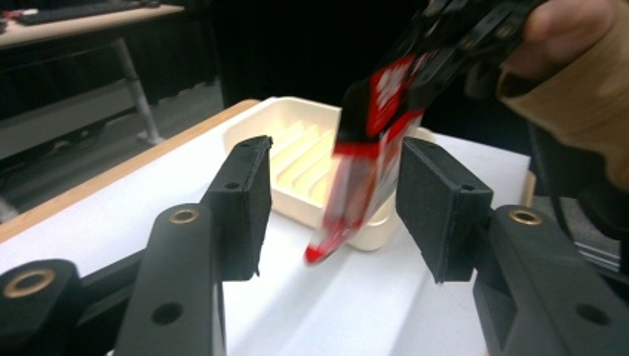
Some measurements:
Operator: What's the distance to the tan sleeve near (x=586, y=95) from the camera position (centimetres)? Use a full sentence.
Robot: The range from the camera to the tan sleeve near (x=586, y=95) is 25.3 centimetres.
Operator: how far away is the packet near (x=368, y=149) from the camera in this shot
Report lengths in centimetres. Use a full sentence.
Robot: The range from the camera to the packet near (x=368, y=149) is 19.2 centimetres.
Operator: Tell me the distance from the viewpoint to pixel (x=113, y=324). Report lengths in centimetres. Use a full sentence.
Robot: From the viewpoint of this photo, pixel (x=113, y=324) is 6.5 centimetres away.
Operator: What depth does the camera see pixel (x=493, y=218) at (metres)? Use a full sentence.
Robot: The distance between the lens and pixel (x=493, y=218) is 0.076 metres.
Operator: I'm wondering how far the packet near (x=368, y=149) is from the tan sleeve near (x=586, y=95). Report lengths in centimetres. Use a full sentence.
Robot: Measured in 3D, the distance from the tan sleeve near (x=586, y=95) to the packet near (x=368, y=149) is 19.9 centimetres.
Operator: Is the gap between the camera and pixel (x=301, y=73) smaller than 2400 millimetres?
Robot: Yep
